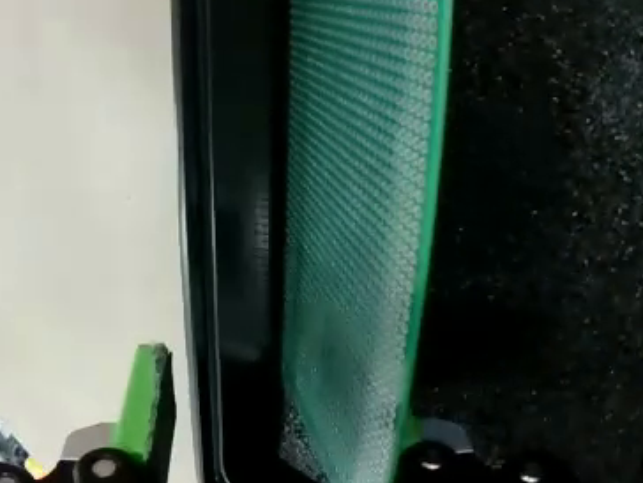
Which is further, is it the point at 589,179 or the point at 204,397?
the point at 204,397

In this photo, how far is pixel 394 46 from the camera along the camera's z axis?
11.5 centimetres

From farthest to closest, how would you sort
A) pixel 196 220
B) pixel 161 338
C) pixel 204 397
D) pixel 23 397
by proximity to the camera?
pixel 23 397 > pixel 161 338 > pixel 204 397 > pixel 196 220

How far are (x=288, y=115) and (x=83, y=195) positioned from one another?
0.131 meters

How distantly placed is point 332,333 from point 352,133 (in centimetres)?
4.9

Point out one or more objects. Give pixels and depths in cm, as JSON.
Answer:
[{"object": "black tray", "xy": [195, 84], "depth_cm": 14.3}, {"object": "tabletop", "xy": [11, 121], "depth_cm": 27.9}, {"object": "PCB", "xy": [364, 225], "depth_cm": 13.3}]

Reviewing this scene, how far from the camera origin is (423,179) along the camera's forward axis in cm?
11.1

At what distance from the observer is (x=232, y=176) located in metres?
0.151

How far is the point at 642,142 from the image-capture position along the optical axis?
0.330 ft

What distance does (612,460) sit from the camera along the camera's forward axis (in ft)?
0.393

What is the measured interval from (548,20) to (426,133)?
31mm

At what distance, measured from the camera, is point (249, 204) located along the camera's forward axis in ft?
0.511

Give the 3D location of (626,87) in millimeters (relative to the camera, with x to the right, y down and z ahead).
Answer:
(53, -26, 99)

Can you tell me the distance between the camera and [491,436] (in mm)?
140

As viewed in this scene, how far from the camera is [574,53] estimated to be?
104 millimetres

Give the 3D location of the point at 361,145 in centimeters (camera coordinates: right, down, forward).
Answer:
(0.8, -1.9, 12.9)

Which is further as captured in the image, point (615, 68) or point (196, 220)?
point (196, 220)

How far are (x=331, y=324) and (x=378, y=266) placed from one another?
29 mm
